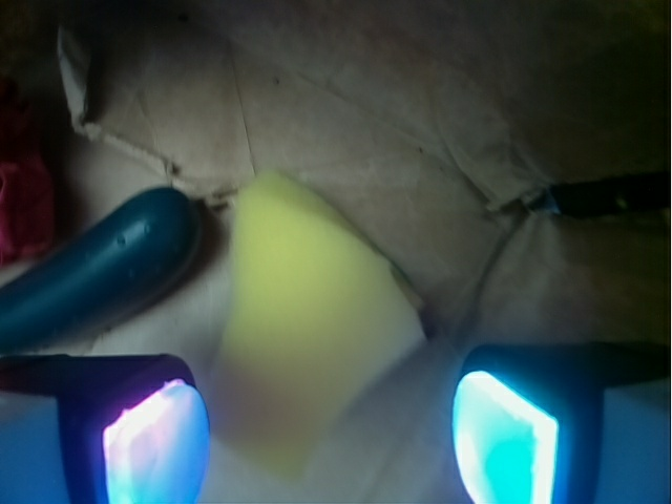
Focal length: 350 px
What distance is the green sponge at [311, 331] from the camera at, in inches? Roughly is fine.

3

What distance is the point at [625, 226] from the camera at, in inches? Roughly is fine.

3

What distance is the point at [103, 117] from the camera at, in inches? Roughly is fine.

4

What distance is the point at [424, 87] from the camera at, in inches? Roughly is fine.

4

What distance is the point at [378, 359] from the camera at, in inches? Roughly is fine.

3

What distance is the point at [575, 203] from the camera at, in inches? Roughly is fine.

3

